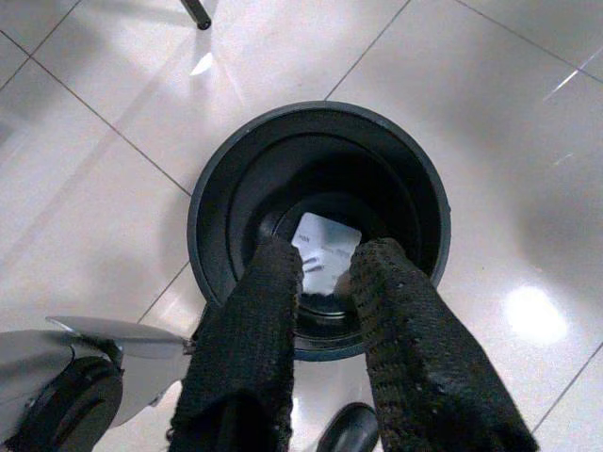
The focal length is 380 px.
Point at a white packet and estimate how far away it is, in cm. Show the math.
Location: (326, 247)
Opposite edges: (304, 292), (334, 220)
Size in the image = √((334 - 304)² + (292 - 220)²) = 78 px
Physical size ≈ 12.0 cm
Depth = focal length × physical size / size in the image = 380 × 12.0 / 78 = 58.5 cm
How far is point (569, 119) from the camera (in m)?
0.605
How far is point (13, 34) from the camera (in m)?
0.806
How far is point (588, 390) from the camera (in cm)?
53.4
